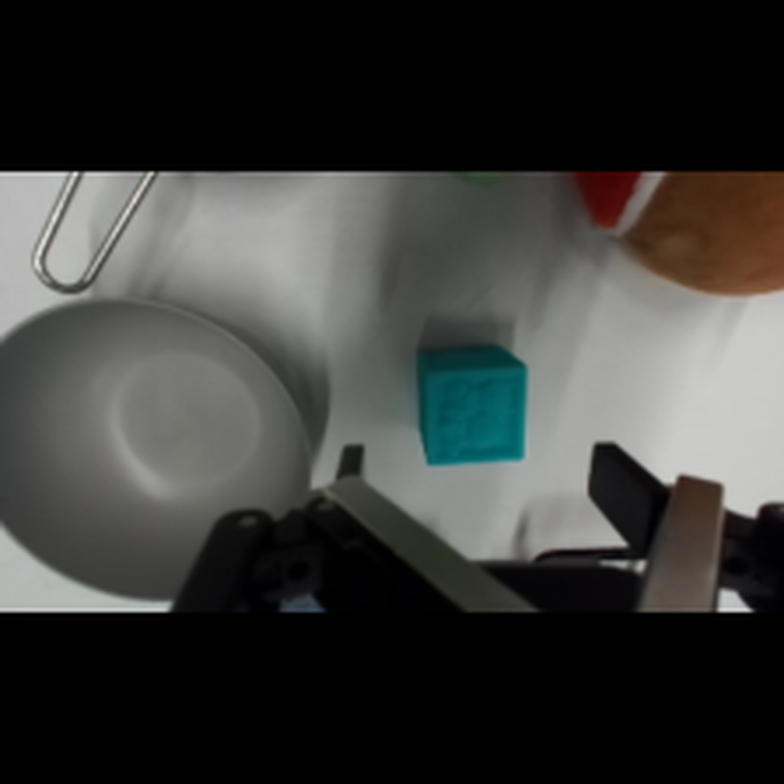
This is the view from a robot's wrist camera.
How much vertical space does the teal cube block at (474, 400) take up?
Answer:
0.044 metres
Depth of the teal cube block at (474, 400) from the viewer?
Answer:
0.233 metres
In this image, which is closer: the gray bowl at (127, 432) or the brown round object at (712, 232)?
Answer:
The brown round object
